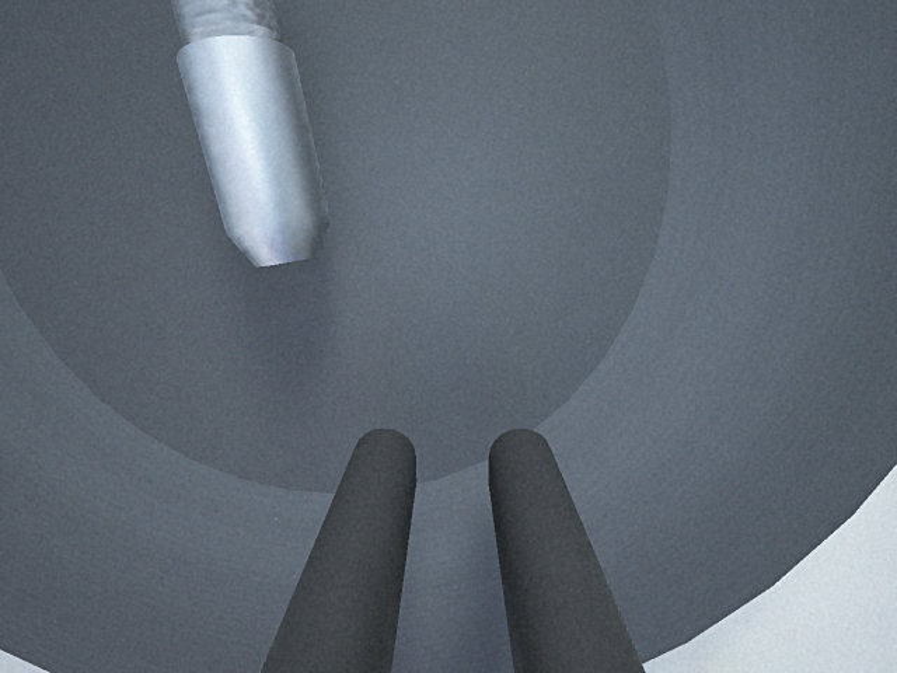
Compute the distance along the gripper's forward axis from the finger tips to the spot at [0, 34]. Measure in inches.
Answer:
Along the gripper's pointing direction, the spot at [0, 34] lies ahead of the fingertips by 0.6 in.
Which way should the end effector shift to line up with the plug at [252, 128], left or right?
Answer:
Compared with the jaws, the plug at [252, 128] is off to the left.
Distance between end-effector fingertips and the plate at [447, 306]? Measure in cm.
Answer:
From the fingertips, the distance to the plate at [447, 306] comes to 3.6 cm.
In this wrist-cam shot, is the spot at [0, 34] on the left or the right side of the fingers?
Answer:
To grasp the spot at [0, 34], the jaws have to slide left.
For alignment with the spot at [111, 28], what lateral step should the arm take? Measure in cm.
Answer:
The lateral shift required before the jaws line up with the spot at [111, 28] is 6.9 cm left.
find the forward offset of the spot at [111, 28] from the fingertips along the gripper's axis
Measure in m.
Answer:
The forward offset of the spot at [111, 28] from the gripper's fingertips along the gripper's axis is 0.016 m.
